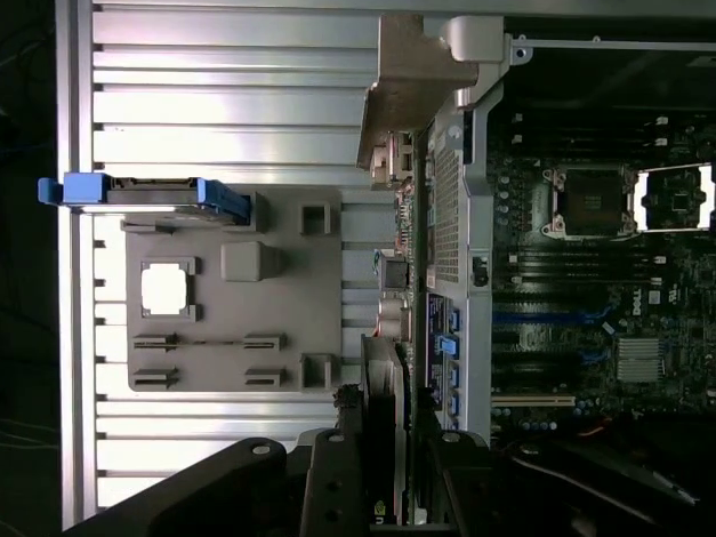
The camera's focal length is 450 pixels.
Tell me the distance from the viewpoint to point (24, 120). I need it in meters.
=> approximately 1.285 m
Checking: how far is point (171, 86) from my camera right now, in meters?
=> approximately 0.460 m
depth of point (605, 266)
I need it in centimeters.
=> approximately 44.7 cm
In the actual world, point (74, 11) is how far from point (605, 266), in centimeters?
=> approximately 60.0 cm
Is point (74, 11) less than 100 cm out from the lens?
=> yes
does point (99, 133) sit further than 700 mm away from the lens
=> no
